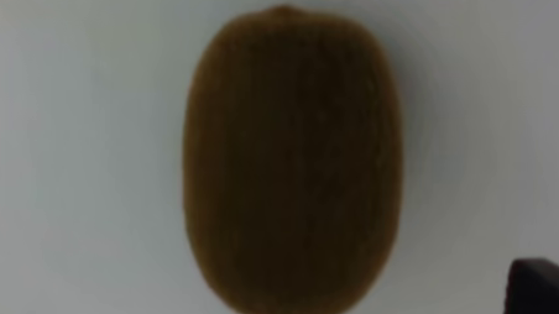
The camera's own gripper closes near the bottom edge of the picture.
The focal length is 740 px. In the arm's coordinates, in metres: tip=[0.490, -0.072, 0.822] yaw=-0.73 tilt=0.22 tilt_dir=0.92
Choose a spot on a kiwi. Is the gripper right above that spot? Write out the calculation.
Kiwi: at (293, 135)
Where the gripper would land: (223, 203)
Gap right in the image ≈ 0.016 m
Gap up in the image ≈ 0.017 m
Image right, in the arm's axes = (cos(yaw), sin(yaw)) = (cos(-0.73), sin(-0.73)) = (0.745, -0.667)
Image up, in the arm's axes = (-sin(yaw), cos(yaw)) = (0.667, 0.745)
Move = gap right × image right + gap up × image up = 0.016 × (0.745, -0.667) + 0.017 × (0.667, 0.745) = (0.023, 0.002) m
Goal = tip + move = (0.490, -0.072) + (0.023, 0.002) = (0.513, -0.070) m
Distance to move = √(0.023² + 0.002²) = 0.023 m
Lined up (within 0.02 m)? 0.023 ≥ 0.02, so no
